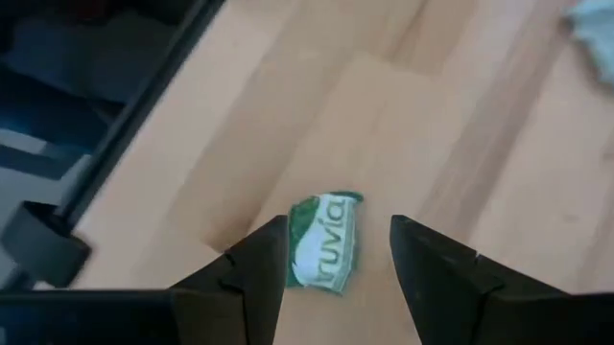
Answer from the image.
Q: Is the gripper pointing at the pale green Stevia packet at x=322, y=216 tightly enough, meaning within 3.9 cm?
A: yes
